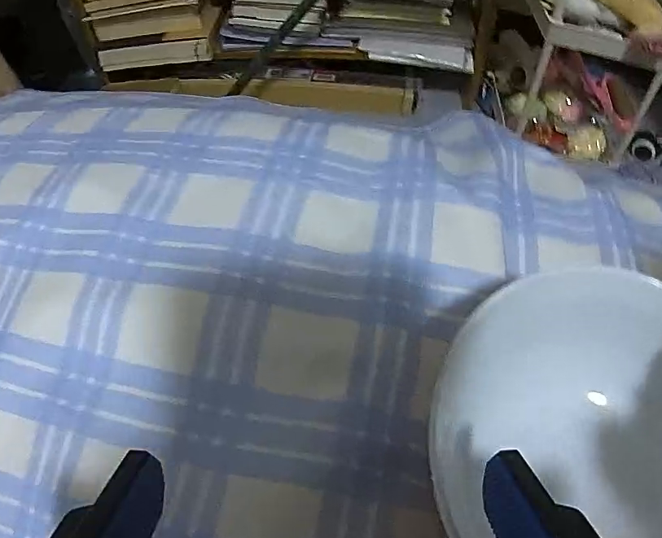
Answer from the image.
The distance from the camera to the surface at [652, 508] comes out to 12.3 centimetres.
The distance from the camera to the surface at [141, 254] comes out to 17.9 centimetres.
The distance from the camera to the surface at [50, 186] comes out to 20.1 centimetres.
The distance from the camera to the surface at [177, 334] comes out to 16.2 centimetres.
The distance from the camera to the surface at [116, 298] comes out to 17.0 centimetres.
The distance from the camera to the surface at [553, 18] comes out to 52.6 centimetres.
